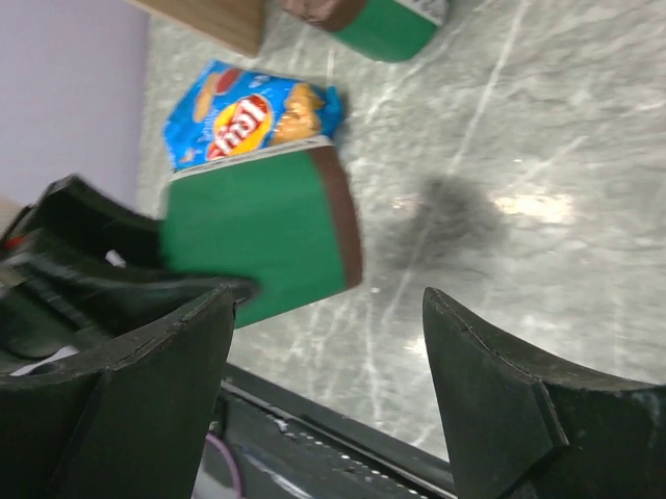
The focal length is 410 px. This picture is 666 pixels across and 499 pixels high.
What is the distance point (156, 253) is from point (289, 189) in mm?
101

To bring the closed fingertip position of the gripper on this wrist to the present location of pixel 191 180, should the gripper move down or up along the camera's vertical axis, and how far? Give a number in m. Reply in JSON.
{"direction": "up", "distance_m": 0.058}

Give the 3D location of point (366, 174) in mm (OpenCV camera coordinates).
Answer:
(26, -74, 413)

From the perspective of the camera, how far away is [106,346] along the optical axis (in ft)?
0.30

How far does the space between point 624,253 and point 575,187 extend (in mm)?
54

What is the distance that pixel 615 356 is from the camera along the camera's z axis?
0.875 ft

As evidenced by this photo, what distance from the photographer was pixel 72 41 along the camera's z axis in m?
0.72

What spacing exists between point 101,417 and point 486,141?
327 mm

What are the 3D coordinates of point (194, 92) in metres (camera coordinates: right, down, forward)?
(-0.215, -0.228, 0.596)

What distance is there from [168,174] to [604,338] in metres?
0.67

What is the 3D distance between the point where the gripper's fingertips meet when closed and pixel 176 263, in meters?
0.12

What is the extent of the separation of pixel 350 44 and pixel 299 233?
0.21m

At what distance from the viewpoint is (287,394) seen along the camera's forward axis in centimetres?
48.3

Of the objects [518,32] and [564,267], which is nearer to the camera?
[564,267]

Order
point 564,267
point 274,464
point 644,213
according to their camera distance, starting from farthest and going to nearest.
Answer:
point 274,464, point 564,267, point 644,213

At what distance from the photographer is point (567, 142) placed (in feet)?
0.95

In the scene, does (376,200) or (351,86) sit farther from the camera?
(351,86)

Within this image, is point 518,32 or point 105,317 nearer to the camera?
point 105,317

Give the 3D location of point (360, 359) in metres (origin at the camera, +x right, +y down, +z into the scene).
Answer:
(0.020, 0.112, 0.409)

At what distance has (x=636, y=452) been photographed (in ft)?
0.15

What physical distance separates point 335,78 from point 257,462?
1.534ft

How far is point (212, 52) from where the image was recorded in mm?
621

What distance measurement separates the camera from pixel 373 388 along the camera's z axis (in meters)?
0.40

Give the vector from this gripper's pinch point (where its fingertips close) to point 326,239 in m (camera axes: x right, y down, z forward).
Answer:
(-0.004, -0.023, 0.102)

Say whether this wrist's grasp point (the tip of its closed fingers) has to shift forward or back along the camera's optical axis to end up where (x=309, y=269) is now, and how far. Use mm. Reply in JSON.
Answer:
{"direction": "forward", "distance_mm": 108}

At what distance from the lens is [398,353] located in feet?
1.25

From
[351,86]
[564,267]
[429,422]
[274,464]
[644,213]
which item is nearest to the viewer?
[644,213]
